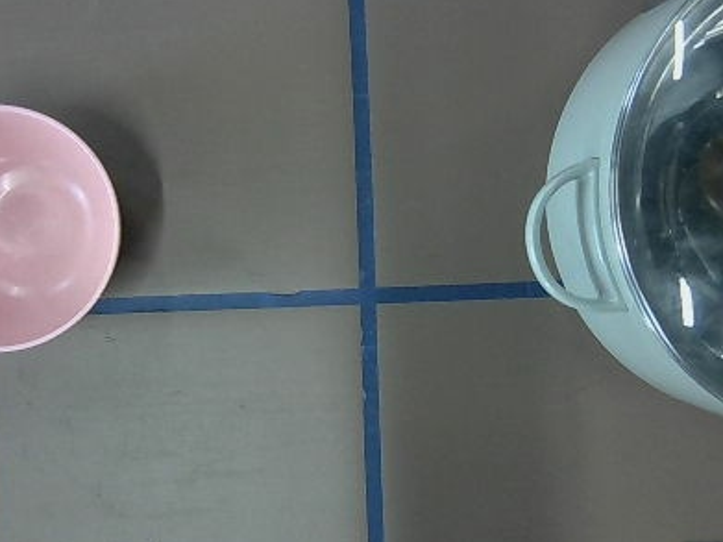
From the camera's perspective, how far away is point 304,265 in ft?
1.71

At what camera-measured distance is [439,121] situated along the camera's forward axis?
0.52 metres

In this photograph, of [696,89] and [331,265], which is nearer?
[696,89]

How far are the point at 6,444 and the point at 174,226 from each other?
169 millimetres

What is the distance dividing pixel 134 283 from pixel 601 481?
12.25 inches

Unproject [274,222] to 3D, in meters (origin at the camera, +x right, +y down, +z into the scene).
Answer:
(-0.053, -0.029, 0.520)

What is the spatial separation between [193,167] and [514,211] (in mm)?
198

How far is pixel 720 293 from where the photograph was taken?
478mm

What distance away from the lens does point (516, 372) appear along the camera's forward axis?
52.6cm

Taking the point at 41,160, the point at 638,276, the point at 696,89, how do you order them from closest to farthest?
1. the point at 638,276
2. the point at 696,89
3. the point at 41,160

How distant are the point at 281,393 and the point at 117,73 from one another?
8.62 inches

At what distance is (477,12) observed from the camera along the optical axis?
0.52 meters

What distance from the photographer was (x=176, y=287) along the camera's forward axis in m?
0.52

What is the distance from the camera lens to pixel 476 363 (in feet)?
1.72

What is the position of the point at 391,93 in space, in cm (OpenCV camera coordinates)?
(1.8, -10.8, 51.7)

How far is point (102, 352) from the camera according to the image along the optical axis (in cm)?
52.2

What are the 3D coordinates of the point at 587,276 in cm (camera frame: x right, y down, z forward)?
(11.4, 0.3, 43.5)

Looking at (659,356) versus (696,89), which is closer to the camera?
(659,356)

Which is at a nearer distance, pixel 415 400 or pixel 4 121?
pixel 4 121

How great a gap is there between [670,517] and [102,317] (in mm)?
369

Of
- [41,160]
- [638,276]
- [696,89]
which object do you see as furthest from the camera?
[41,160]

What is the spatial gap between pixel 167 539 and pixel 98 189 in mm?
218

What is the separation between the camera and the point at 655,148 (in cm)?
46.9
